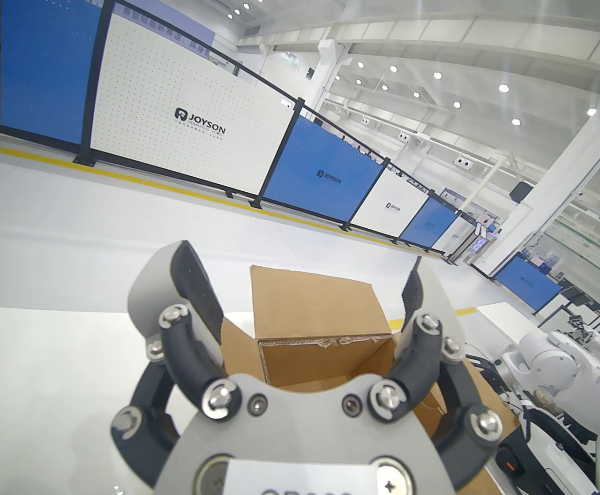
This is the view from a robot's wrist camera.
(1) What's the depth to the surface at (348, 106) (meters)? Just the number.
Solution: 8.499
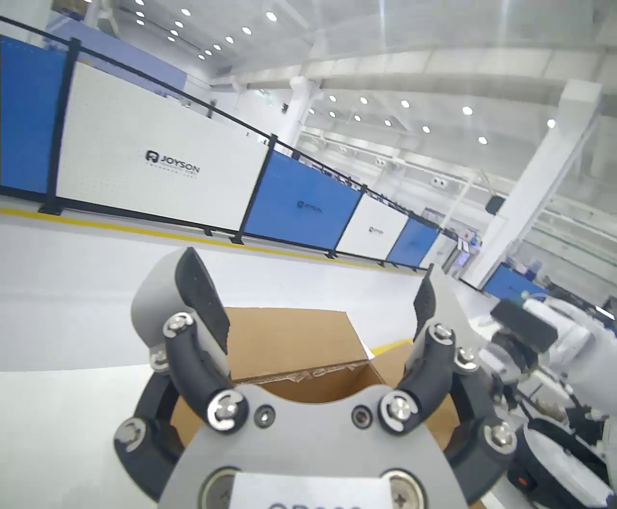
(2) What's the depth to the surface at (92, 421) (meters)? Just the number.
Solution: 0.313
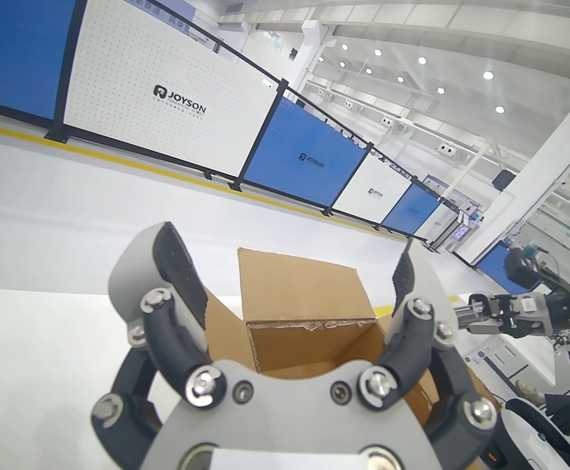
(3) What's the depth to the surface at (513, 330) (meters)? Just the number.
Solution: 0.360
